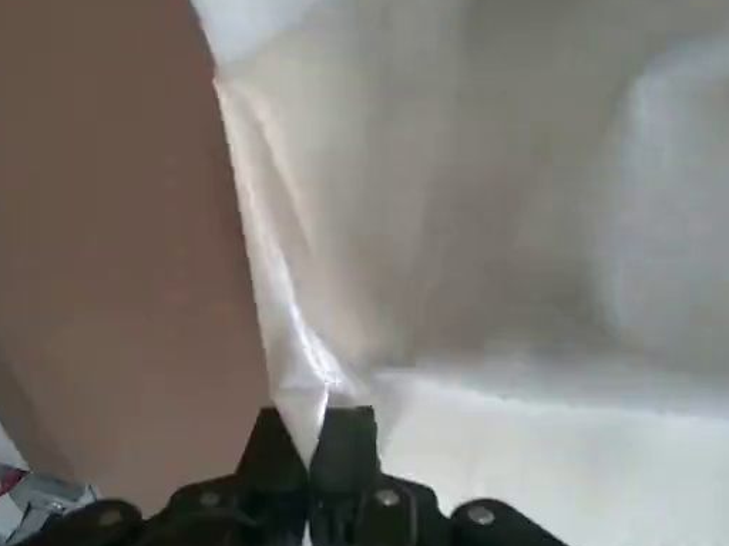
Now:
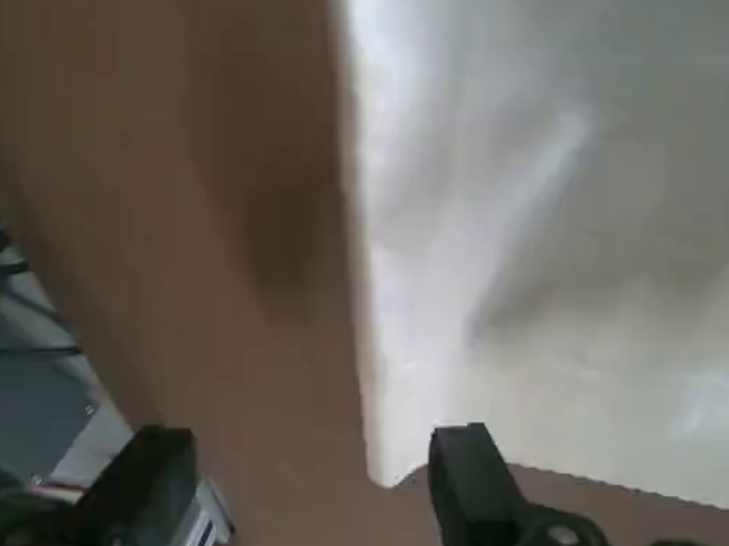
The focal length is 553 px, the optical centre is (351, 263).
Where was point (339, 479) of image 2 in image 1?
hidden
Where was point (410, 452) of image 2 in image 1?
hidden
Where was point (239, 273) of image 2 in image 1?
[117, 267]
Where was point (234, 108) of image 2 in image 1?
[105, 84]
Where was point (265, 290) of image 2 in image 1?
[145, 287]
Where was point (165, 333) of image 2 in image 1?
[41, 328]
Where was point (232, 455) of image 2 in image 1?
[116, 465]
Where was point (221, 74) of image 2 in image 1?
[91, 44]
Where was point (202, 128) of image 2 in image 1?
[73, 103]
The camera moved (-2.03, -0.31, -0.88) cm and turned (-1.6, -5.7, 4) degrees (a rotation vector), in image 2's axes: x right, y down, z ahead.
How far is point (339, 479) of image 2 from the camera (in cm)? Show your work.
In image 1: hidden, so can't triangulate
Depth: about 29.7 cm
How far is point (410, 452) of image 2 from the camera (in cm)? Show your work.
In image 1: hidden, so can't triangulate
Depth: about 24.0 cm
